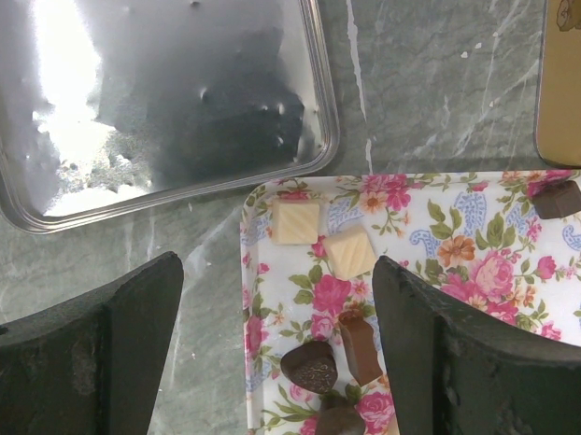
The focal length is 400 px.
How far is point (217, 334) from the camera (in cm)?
24.6
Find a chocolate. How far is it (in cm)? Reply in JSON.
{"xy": [308, 367], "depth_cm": 23.8}
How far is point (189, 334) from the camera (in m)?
0.243
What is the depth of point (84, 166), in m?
0.222
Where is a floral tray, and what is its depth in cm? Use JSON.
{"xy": [577, 276], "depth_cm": 27.2}
